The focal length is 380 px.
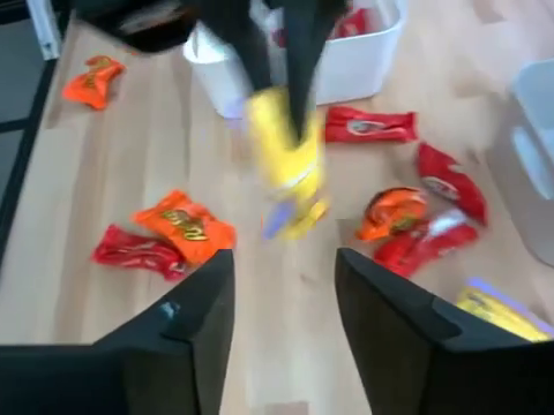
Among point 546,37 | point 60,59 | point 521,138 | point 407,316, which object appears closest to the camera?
point 407,316

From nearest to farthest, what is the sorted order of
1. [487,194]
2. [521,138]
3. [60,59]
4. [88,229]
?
[521,138] < [487,194] < [88,229] < [60,59]

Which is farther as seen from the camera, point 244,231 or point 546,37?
point 546,37

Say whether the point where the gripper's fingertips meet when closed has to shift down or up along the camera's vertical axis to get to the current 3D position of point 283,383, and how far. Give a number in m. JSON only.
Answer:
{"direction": "down", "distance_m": 0.108}

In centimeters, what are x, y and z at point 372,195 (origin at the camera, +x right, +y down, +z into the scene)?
(8.2, -1.1, 33.1)

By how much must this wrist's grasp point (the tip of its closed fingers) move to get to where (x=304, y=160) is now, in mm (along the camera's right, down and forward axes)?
(6, -38, 56)

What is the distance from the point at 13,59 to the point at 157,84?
2111mm

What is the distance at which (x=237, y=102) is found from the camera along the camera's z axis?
36.8 cm

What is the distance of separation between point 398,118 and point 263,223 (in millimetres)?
158

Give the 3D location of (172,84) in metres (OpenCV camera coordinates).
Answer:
(-0.122, -0.143, 0.431)

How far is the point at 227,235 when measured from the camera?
322 millimetres

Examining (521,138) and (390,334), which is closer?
(390,334)

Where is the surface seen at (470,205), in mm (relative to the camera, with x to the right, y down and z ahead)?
(149, -1, 296)

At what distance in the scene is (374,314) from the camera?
82 mm

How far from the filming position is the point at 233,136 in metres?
0.382

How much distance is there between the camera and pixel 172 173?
37.0 centimetres

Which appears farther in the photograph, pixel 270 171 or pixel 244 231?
pixel 244 231

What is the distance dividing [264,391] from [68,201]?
0.265 metres

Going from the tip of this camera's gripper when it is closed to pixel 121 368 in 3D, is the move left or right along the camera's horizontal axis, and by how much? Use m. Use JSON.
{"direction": "left", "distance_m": 0.019}

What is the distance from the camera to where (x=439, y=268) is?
0.965 ft

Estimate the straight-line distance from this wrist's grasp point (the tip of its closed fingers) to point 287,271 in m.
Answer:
0.201

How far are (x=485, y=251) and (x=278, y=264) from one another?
0.160 metres

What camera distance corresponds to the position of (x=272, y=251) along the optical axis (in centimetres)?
31.8

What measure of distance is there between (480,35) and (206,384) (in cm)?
46.2

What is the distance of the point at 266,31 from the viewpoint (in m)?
0.182

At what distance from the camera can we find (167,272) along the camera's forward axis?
0.980ft

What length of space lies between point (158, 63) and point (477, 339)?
1.553ft
